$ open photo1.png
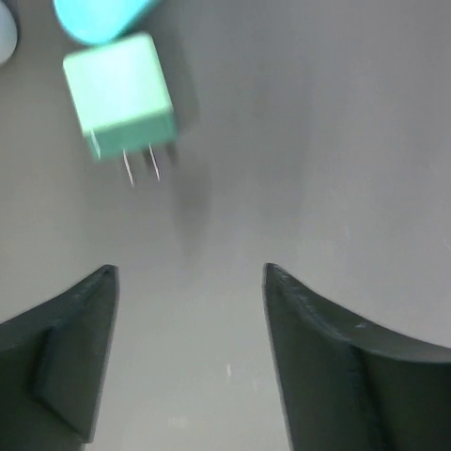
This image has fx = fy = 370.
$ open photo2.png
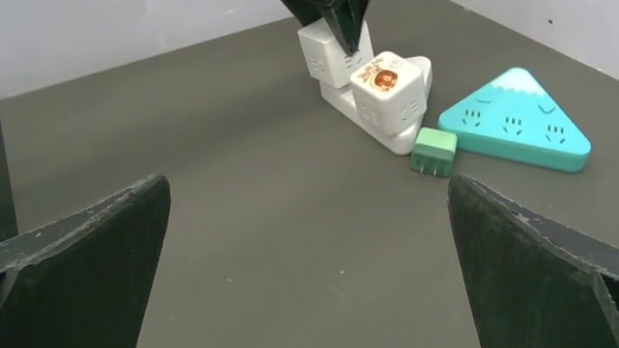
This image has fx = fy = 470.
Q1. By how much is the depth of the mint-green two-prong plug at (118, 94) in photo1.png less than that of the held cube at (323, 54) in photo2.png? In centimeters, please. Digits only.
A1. 35.0

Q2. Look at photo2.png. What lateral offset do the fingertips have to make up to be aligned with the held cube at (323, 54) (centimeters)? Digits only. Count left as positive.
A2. -0.8

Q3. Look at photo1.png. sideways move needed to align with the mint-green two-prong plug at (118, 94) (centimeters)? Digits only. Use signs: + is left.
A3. +3.0

